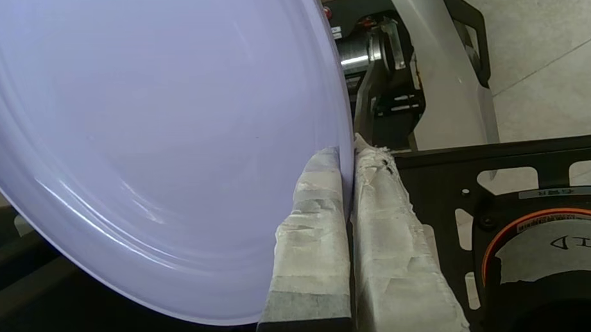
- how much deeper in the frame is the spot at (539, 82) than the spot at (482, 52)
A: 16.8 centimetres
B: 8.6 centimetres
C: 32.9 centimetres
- A
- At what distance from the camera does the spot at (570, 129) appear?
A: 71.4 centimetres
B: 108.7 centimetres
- B
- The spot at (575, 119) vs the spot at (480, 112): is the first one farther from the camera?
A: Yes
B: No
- A
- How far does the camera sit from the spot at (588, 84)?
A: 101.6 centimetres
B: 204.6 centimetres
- A
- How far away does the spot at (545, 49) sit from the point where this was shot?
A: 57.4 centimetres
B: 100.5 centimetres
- B
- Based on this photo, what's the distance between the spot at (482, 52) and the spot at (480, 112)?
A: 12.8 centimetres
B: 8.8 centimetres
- A
